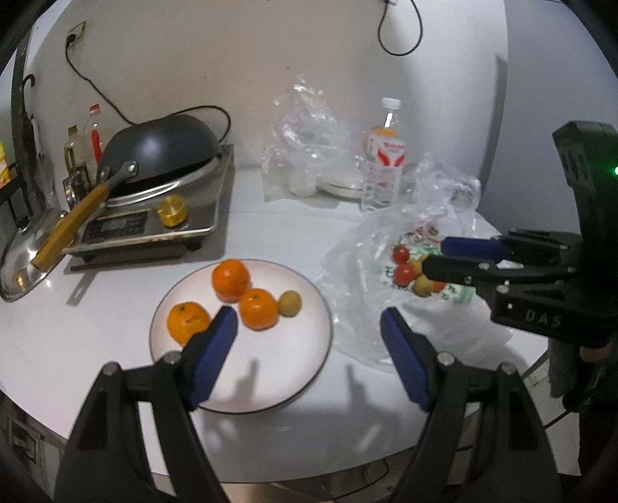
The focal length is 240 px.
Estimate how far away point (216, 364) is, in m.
0.084
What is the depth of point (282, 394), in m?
0.160
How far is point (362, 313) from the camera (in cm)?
23.2
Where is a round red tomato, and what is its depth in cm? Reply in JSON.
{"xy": [404, 271], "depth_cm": 28.6}
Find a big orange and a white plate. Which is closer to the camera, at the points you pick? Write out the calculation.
Big orange: pixel (230, 276), depth: about 23.3 cm
White plate: pixel (271, 365), depth: about 19.6 cm
Compare the depths: 19.6 < 23.3
Closer: white plate
